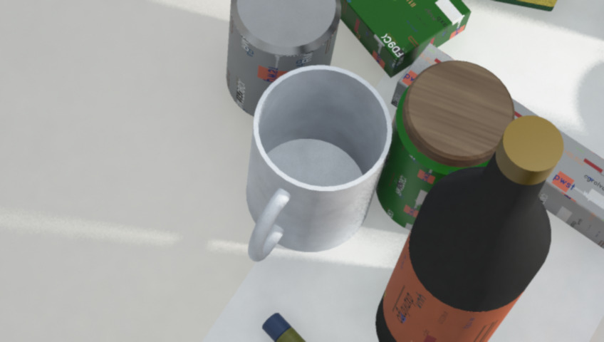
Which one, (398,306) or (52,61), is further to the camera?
(52,61)

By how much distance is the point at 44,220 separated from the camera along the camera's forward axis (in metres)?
0.938

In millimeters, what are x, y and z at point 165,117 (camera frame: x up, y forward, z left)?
(38, 977, 99)

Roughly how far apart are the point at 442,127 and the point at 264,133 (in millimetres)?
138

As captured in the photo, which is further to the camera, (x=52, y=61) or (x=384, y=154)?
(x=52, y=61)

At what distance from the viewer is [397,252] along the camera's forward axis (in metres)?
0.949

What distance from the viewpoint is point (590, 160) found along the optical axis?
3.114ft

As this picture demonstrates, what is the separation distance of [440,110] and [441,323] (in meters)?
0.136

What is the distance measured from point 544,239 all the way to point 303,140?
0.892 ft

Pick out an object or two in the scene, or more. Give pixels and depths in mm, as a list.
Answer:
- mug (315, 149): 971 mm
- bottle (474, 244): 722 mm

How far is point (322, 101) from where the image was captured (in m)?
0.918

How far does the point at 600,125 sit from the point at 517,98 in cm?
6.5

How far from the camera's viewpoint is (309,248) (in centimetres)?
93.6

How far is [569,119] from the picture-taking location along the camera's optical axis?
100.2cm

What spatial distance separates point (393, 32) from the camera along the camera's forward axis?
0.986 metres

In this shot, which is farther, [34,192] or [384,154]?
[34,192]

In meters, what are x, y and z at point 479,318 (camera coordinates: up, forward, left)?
(-0.086, 0.789, -0.104)

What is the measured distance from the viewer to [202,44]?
1.003 metres
